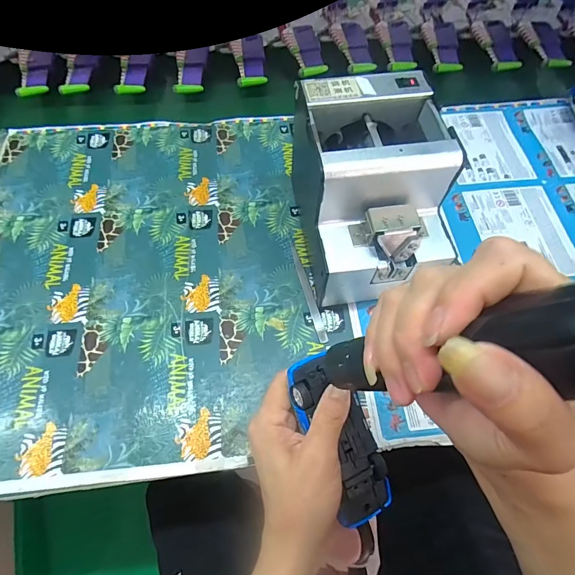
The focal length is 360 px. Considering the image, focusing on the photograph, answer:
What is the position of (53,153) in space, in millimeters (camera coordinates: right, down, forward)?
(-313, -179, 485)

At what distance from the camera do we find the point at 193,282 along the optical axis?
1.335 feet

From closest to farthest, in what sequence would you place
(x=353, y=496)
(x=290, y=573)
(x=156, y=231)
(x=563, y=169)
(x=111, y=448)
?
(x=290, y=573) → (x=353, y=496) → (x=111, y=448) → (x=156, y=231) → (x=563, y=169)

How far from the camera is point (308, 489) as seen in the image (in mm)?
242

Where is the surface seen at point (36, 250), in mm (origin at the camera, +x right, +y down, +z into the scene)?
(-290, -43, 418)

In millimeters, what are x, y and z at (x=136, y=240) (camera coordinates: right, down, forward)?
(-179, -56, 430)

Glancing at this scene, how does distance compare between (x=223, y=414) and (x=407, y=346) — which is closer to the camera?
(x=407, y=346)

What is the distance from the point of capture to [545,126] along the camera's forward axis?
54.2cm

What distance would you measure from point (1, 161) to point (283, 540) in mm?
549

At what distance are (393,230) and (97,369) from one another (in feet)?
1.037

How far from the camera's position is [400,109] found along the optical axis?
352 mm

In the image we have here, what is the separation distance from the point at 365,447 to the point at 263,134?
0.422 meters

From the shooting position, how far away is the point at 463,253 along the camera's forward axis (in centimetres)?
43.7

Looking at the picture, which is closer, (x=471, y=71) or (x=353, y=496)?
(x=353, y=496)

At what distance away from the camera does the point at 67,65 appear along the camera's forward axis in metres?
0.537

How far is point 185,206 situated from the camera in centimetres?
45.3

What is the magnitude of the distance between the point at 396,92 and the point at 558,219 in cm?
28.4

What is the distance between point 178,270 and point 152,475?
20.8 centimetres

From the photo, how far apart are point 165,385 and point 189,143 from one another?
0.329 metres

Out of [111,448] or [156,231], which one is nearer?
[111,448]

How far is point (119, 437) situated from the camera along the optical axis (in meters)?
0.334

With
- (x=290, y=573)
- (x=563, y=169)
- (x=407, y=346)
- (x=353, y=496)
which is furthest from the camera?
(x=563, y=169)

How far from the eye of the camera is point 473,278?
0.457 ft
